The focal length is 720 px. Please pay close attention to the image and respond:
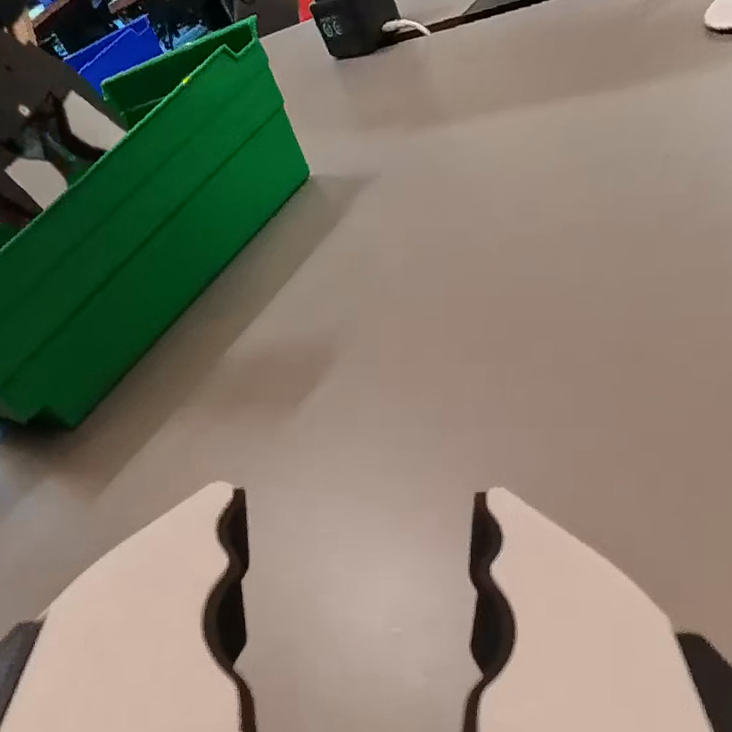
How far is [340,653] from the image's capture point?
0.227 meters

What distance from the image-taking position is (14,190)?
45.4 cm

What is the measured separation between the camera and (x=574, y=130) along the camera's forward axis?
17.16 inches

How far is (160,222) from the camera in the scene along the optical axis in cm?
48.7

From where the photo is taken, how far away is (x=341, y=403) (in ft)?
1.120

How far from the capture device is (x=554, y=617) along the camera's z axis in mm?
91

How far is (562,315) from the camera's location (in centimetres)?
31.4

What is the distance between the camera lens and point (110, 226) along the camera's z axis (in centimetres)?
46.1

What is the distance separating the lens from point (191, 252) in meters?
0.507
